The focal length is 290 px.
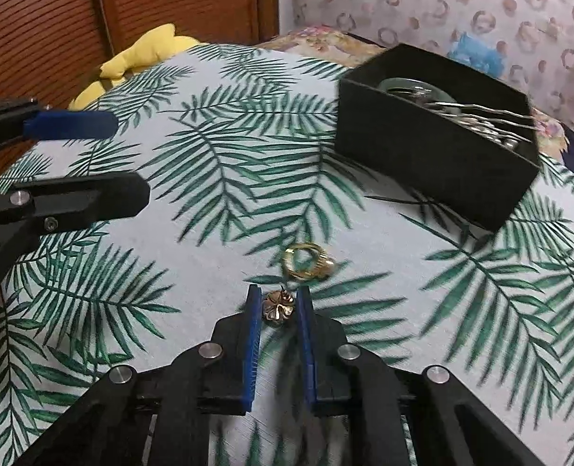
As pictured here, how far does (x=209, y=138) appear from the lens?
0.693 ft

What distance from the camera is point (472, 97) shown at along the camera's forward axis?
7.74 inches

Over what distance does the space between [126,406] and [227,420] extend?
0.191 feet

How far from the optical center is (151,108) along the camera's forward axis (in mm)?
251

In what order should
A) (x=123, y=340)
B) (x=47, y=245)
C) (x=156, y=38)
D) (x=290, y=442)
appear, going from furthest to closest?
(x=156, y=38), (x=47, y=245), (x=123, y=340), (x=290, y=442)

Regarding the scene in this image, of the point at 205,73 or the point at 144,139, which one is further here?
the point at 205,73

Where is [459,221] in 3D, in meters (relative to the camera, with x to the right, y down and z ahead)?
(0.107, -0.006, 0.158)

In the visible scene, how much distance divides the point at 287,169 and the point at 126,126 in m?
0.17

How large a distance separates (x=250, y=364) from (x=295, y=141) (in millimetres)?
164

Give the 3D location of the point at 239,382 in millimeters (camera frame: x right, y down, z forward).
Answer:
(-13, 41, 71)

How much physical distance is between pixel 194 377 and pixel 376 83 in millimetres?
225

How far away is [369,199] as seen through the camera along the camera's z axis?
0.555 ft

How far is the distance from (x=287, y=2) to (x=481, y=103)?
7.542 feet

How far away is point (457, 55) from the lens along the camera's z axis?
4.473 ft

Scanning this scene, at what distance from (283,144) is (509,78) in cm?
199.7

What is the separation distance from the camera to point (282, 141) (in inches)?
8.09

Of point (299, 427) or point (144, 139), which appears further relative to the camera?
point (144, 139)

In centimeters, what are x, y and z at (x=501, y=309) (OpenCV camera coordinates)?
(11.6, 4.2, 12.2)

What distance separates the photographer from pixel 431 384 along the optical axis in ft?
0.21

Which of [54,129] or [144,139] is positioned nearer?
[54,129]

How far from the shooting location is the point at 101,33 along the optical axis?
0.61m

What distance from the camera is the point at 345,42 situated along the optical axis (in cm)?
112.5

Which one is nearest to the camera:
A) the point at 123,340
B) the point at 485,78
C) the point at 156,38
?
the point at 123,340
